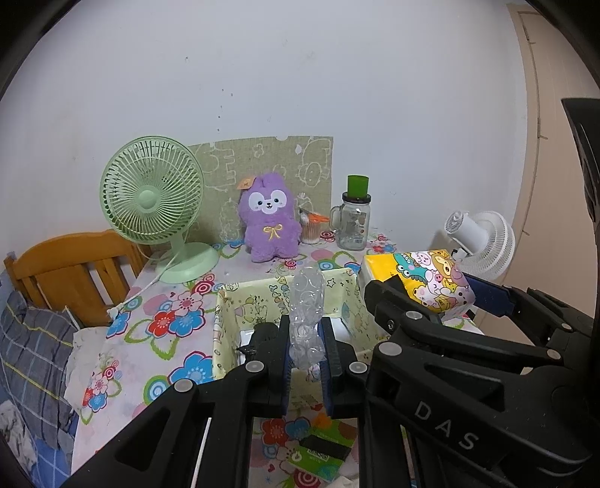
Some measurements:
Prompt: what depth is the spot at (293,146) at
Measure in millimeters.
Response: roughly 554mm

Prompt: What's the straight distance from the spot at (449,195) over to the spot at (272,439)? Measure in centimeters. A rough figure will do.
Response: roughly 92cm

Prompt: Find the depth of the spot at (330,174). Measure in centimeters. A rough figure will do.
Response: roughly 62cm

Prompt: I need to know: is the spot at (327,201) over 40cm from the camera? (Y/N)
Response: Y

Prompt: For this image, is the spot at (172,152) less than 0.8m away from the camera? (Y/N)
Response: Y

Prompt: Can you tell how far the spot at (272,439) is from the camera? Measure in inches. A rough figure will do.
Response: roughly 8in

